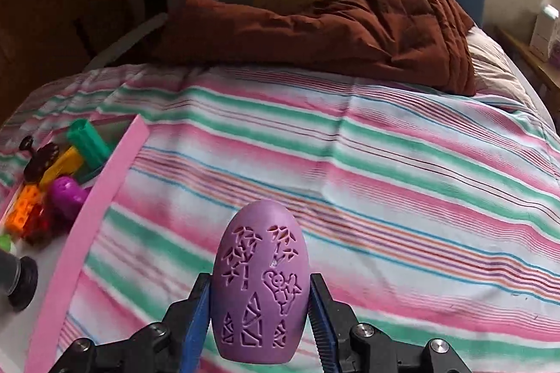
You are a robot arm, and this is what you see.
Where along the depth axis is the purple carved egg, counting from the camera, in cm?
Approximately 10.0 centimeters.
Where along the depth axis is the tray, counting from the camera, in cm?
Approximately 19.5 centimeters.
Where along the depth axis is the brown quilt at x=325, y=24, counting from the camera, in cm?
Approximately 25.7 centimeters.
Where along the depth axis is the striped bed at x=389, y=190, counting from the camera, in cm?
Approximately 20.1 centimeters.
